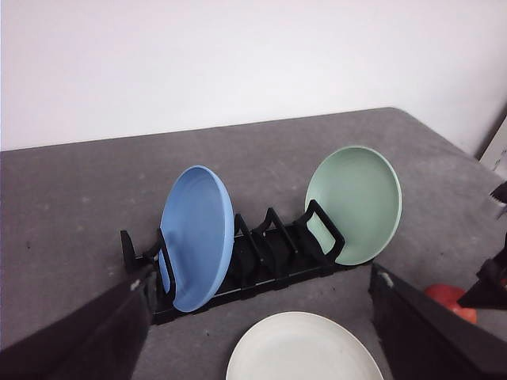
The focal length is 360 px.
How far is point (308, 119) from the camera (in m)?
1.034
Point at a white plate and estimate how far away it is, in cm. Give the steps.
Position in the image: (305, 348)
Edge pixels: (236, 345), (363, 345)
Size in the image = 363 − 236 = 127 px
Real size ≈ 17.6 cm
Distance = focal length × real size / size in the image = 360 × 17.6 / 127 = 49.9 cm
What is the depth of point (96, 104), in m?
0.760
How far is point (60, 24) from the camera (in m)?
0.640
